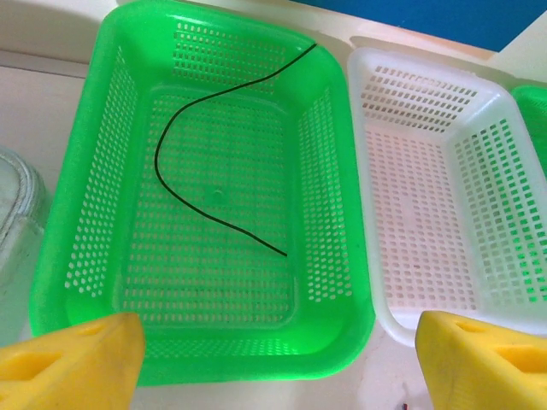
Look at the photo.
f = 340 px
### Check whether the distance from the camera to the surface at x=293, y=231 is below 20 centimetres.
No

### Compared with the surface at x=84, y=377, is the surface at x=415, y=258 closer to the camera?
No

### Along the viewing direction, how far away is the surface at x=495, y=243? I need it in cm.
44.2 centimetres

